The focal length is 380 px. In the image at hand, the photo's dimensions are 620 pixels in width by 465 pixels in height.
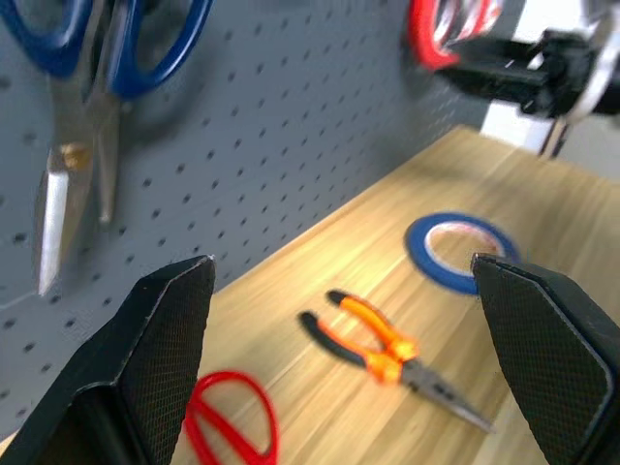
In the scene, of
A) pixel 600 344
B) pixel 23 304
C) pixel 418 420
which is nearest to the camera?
pixel 600 344

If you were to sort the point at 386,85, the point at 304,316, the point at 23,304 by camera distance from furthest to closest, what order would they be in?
the point at 386,85 > the point at 304,316 > the point at 23,304

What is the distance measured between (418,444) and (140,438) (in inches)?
9.99

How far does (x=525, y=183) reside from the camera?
1.697 ft

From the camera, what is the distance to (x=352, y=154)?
1.353ft

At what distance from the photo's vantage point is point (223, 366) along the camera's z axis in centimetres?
30.1

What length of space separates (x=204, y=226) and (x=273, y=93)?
0.373 feet

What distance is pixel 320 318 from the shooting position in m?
0.339

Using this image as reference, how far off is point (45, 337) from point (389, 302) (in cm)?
26.9

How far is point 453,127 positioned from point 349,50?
0.358m

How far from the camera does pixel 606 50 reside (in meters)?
0.292

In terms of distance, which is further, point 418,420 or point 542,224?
point 542,224

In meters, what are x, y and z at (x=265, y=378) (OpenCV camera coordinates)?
(-0.033, 0.111, 0.295)

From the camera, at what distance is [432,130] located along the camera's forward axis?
0.553 m

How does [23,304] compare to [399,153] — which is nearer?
[23,304]

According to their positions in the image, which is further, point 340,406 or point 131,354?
point 340,406

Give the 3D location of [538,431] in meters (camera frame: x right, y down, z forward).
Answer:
(0.046, 0.039, 0.075)

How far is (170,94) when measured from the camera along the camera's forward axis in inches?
8.61

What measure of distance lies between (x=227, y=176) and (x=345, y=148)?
6.06 inches

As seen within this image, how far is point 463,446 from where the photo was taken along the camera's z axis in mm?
265

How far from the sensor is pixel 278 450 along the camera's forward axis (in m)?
0.257

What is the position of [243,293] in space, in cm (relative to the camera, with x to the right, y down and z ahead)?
(-6.0, 5.3, 35.5)

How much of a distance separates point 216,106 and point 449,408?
0.267 meters
